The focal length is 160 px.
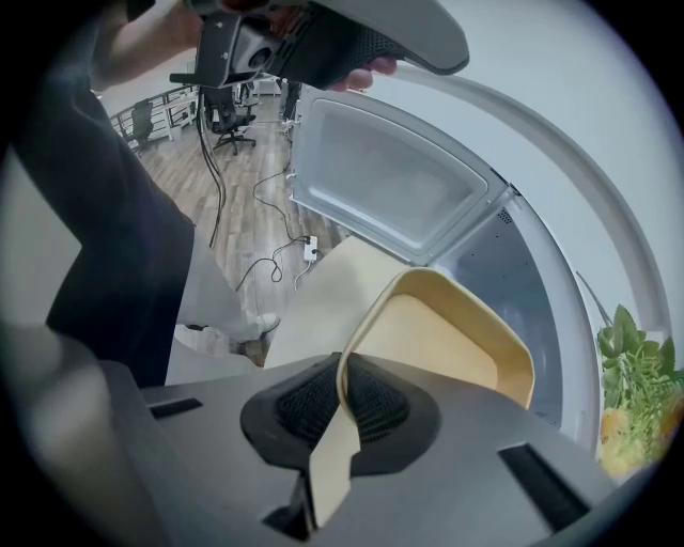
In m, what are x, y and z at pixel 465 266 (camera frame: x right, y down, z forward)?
(0.271, -0.020, 0.311)

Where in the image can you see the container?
(450, 331)

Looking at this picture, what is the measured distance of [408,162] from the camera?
20.9cm

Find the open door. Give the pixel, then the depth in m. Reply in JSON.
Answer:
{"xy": [395, 188], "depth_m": 0.255}

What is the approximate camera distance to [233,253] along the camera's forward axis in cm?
108.3

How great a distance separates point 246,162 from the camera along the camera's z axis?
1618mm

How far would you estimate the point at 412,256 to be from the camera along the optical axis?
0.35m

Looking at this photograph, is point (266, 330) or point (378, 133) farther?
point (266, 330)

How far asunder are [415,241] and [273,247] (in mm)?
1113

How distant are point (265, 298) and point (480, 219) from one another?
43.87 inches

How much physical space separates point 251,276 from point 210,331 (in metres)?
0.46

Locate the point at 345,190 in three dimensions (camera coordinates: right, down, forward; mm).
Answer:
(4, -167, 296)

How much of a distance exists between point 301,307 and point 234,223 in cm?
136.7

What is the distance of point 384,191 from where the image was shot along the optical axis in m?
0.27

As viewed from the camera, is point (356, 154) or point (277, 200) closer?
point (356, 154)

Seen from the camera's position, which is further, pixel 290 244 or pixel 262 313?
pixel 290 244

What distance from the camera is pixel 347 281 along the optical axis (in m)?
0.31

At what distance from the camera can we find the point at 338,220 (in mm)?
351

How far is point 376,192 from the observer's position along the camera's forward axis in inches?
10.88
